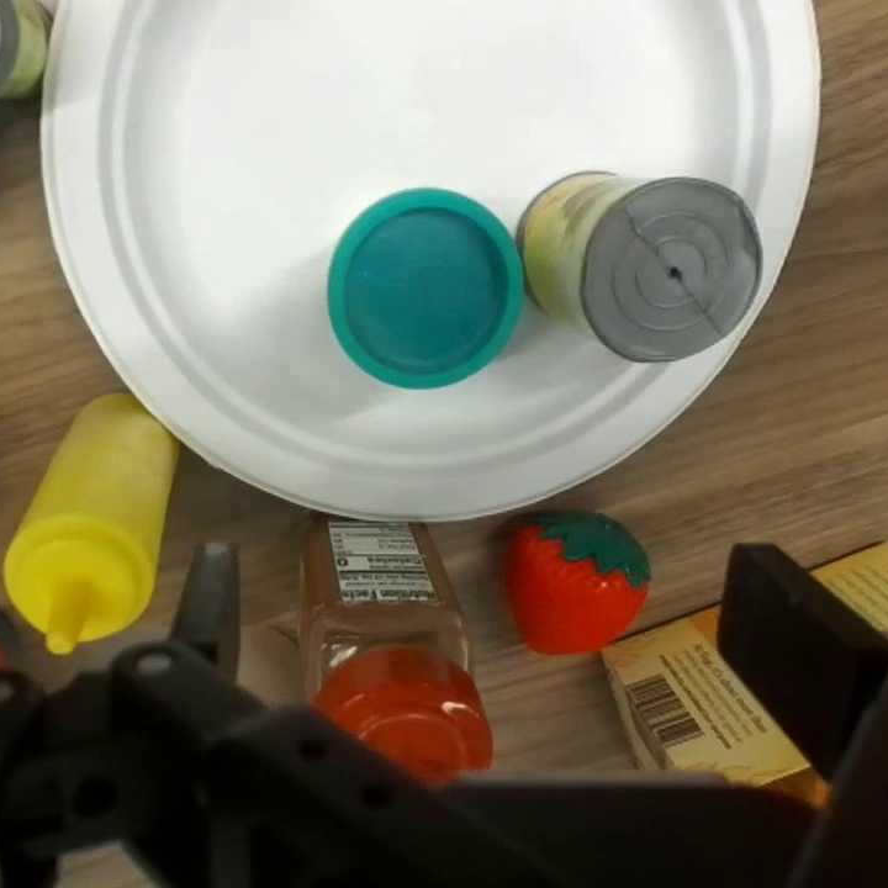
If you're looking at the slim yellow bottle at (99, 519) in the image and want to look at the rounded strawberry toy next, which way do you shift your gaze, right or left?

right

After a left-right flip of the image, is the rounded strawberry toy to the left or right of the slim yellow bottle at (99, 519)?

left

